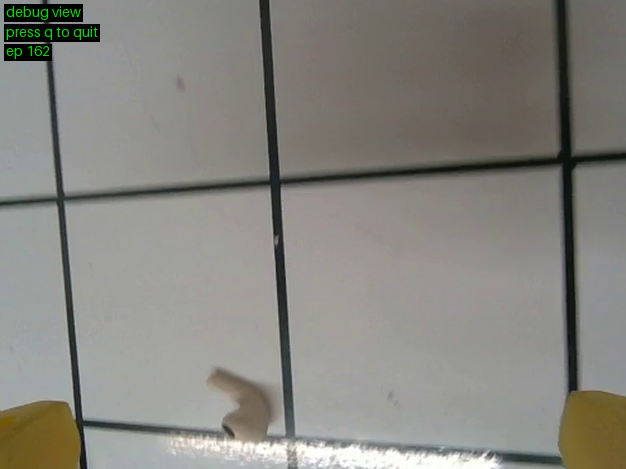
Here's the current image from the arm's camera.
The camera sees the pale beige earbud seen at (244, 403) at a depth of 7.7 inches.
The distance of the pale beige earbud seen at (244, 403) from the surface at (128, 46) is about 6.0 inches.
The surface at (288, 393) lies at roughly 7.6 inches from the camera.
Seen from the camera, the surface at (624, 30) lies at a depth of 6.1 inches.
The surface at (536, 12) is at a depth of 6.4 inches.
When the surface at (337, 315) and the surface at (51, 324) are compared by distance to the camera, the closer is the surface at (337, 315).
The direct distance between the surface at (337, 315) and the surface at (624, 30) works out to 5.2 inches.
